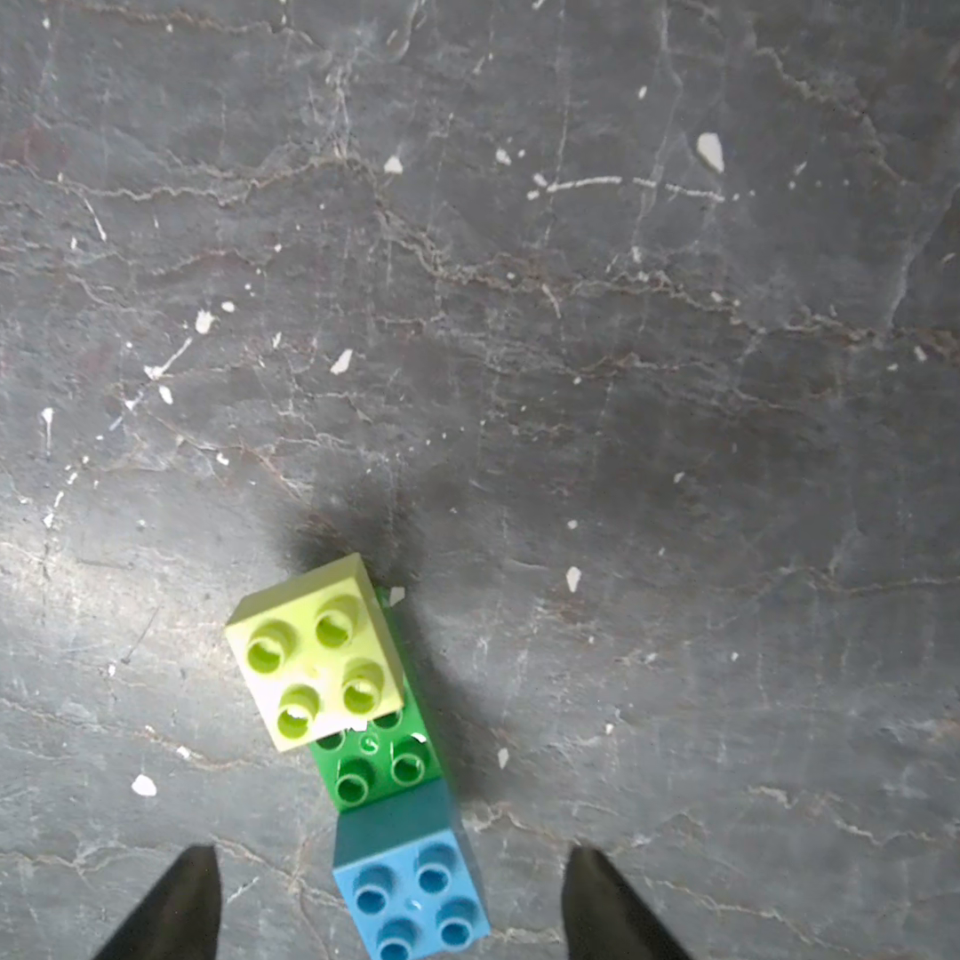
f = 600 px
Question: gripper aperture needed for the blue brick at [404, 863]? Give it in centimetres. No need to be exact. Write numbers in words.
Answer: Three centimetres

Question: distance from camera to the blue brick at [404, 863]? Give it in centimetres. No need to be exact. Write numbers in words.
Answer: Fifteen centimetres

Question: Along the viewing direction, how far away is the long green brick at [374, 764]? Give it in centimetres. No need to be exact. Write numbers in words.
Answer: Sixteen centimetres

